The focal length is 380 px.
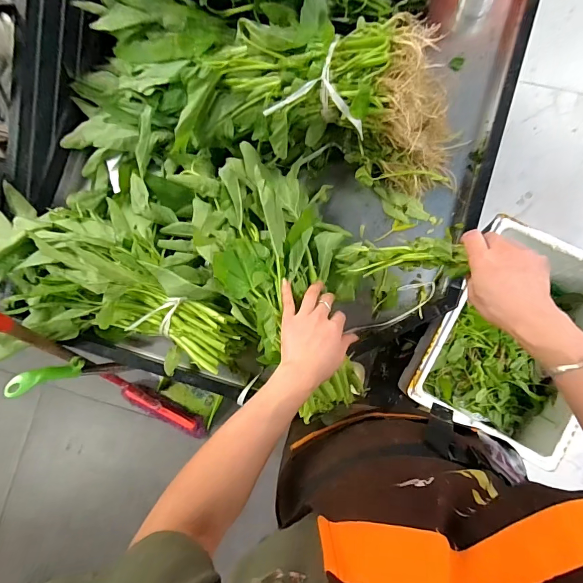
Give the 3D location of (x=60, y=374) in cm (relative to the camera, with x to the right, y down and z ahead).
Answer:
(-40.4, 15.1, 69.5)

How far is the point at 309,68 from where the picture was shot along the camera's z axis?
540mm

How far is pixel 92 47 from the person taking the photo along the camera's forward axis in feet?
2.490

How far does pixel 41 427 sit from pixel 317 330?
158.5 centimetres

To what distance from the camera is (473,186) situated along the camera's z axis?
2.076 ft

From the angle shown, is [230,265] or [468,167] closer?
[230,265]

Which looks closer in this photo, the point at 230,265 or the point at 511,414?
the point at 230,265

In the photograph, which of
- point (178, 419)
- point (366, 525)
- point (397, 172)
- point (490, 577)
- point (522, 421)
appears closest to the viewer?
point (490, 577)

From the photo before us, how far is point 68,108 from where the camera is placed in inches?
29.35

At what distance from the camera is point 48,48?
69.7 cm

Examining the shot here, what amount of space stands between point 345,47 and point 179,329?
0.460 meters

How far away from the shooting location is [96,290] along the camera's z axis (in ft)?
1.918

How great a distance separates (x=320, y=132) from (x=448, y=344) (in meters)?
0.865

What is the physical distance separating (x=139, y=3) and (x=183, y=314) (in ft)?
1.606

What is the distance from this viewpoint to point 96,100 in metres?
0.703

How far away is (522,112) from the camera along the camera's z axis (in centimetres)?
147.0

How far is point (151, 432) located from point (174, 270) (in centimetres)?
140.6

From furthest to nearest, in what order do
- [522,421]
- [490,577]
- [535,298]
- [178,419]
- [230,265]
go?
[178,419] > [522,421] > [230,265] > [535,298] > [490,577]

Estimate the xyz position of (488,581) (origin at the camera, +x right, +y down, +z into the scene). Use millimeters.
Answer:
(111, 163, 189)

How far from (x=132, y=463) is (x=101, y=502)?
0.181m

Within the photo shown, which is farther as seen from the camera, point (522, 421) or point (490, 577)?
point (522, 421)

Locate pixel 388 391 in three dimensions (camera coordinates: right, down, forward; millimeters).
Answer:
(359, 369, 1320)

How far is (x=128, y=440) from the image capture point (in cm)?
169.0
